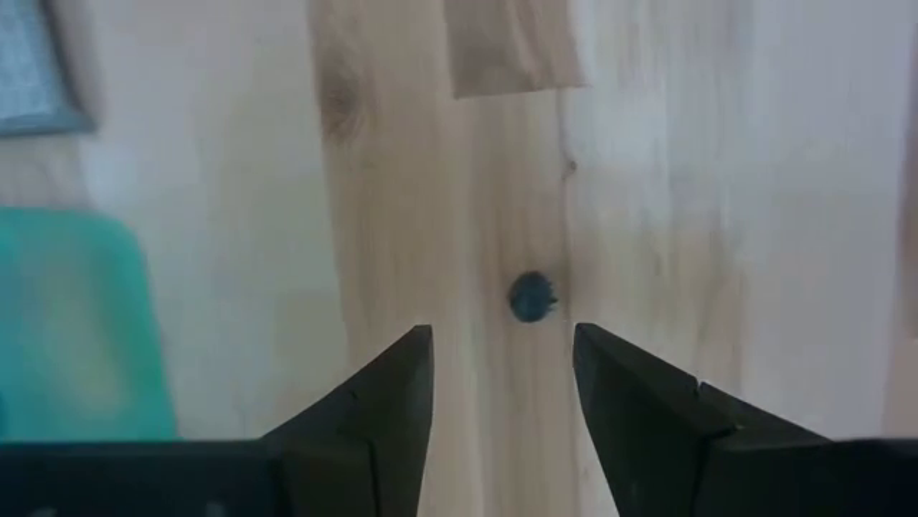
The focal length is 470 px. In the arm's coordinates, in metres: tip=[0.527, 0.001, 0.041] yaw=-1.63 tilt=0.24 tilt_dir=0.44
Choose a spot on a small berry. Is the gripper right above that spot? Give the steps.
Small berry: pixel (531, 296)
Spot straight below the gripper: (508, 297)
Error right in the picture ≈ 0.008 m
Error up in the picture ≈ 0.001 m
Picture right, in the arm's axes = (cos(yaw), sin(yaw)) = (cos(-1.63), sin(-1.63)) = (-0.059, -0.998)
Picture up, in the arm's axes = (-sin(yaw), cos(yaw)) = (0.998, -0.059)
Move = error right × picture right + error up × picture up = 0.008 × (-0.059, -0.998) + 0.001 × (0.998, -0.059) = (0.001, -0.008) m
Goal = tip + move = (0.527, 0.001) + (0.001, -0.008) = (0.528, -0.007) m
Distance to move = √(0.001² + (-0.008)²) = 0.008 m
Lined up (within 0.02 m)? 0.008 < 0.02, so yes
